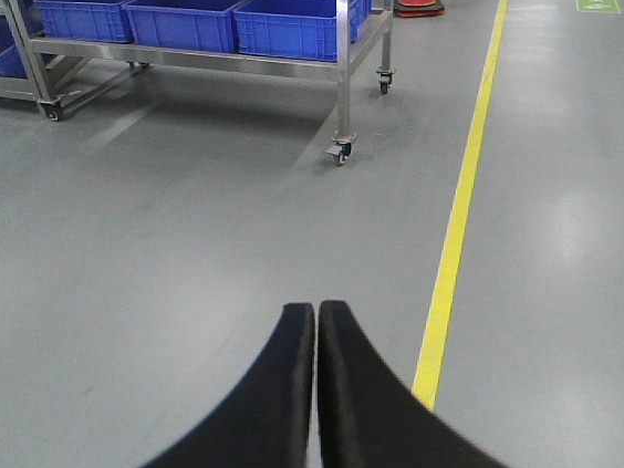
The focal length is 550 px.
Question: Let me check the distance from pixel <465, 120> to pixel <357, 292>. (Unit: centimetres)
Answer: 123.8 centimetres

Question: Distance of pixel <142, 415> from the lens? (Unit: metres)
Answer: 1.282 metres

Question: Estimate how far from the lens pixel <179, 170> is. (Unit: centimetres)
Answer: 216.4 centimetres

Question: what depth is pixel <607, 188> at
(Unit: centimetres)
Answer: 196.0 centimetres

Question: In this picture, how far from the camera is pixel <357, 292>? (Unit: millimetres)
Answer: 1575 millimetres

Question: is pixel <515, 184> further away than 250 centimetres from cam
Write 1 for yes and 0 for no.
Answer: 0

